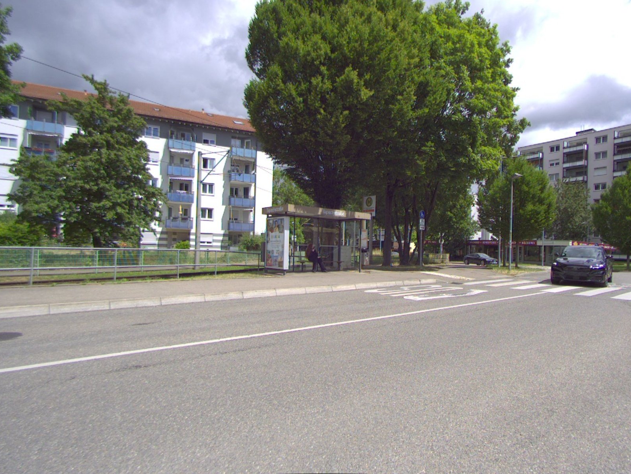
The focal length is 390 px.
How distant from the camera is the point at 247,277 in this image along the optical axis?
12205 millimetres

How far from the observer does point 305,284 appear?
1125 centimetres

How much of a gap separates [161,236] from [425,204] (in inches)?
1116

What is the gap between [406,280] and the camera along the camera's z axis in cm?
1405

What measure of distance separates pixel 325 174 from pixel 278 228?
3.49 metres

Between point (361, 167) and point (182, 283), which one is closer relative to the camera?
point (182, 283)

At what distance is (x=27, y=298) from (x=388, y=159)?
1493 cm

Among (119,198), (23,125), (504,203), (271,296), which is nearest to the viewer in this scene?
(271,296)

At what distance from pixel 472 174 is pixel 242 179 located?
96.5ft

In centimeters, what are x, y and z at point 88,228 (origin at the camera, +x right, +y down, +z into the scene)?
(-1346, -45, 2351)

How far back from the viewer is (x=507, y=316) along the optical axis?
7.85m

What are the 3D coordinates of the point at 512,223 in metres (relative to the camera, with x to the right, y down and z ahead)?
(12.83, -0.82, 24.98)

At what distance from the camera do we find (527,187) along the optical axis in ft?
77.8

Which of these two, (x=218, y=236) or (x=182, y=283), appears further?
(x=218, y=236)

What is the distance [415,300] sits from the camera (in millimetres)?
9697

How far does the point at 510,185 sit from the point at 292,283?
63.4 ft

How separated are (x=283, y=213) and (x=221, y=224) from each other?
31751 millimetres

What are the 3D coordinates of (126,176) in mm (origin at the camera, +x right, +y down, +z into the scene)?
(-11209, -3408, 23358)

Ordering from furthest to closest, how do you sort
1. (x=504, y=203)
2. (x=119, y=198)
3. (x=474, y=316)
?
1. (x=504, y=203)
2. (x=119, y=198)
3. (x=474, y=316)

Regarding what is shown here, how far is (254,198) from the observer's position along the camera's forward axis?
4619 cm

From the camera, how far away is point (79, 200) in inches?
868

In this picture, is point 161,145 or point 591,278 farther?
point 161,145

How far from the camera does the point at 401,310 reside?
8.25 meters
